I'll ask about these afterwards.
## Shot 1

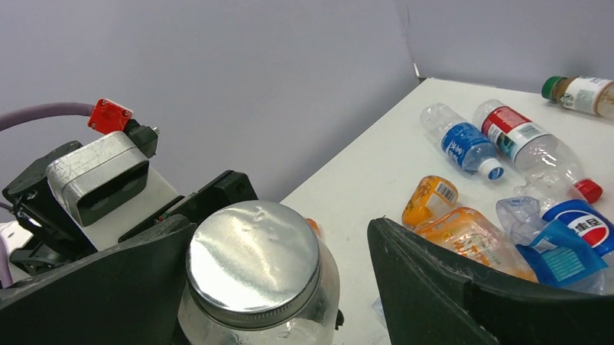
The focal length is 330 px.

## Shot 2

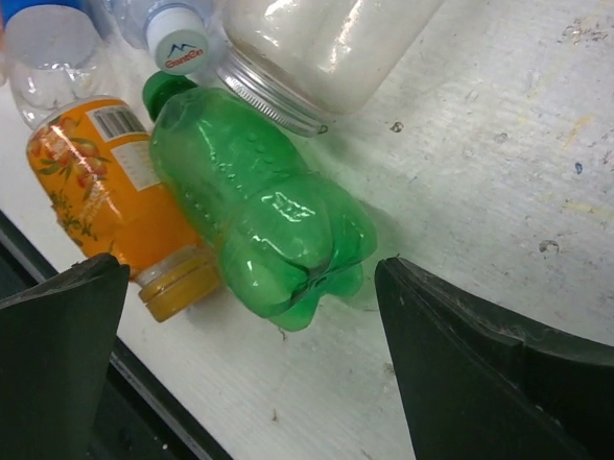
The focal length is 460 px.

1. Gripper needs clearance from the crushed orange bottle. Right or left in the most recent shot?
Right
